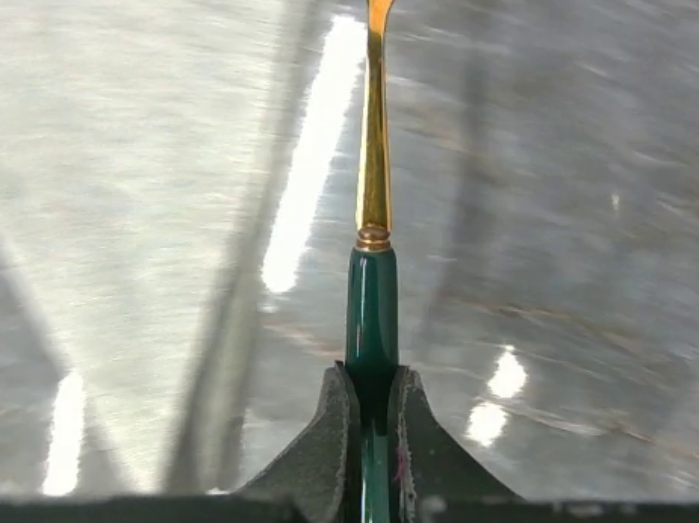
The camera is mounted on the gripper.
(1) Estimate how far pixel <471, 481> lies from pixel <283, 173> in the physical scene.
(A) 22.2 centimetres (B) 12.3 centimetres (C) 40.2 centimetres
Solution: (B) 12.3 centimetres
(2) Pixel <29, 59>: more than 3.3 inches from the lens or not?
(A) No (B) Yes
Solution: (B) Yes
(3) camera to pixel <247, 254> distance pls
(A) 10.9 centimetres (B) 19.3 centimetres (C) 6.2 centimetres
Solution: (B) 19.3 centimetres
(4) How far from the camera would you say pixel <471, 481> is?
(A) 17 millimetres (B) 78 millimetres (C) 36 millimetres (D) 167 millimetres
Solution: (B) 78 millimetres
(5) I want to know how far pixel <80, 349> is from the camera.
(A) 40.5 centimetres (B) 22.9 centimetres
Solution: (B) 22.9 centimetres
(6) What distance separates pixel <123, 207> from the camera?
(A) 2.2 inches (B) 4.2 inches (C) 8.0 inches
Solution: (C) 8.0 inches
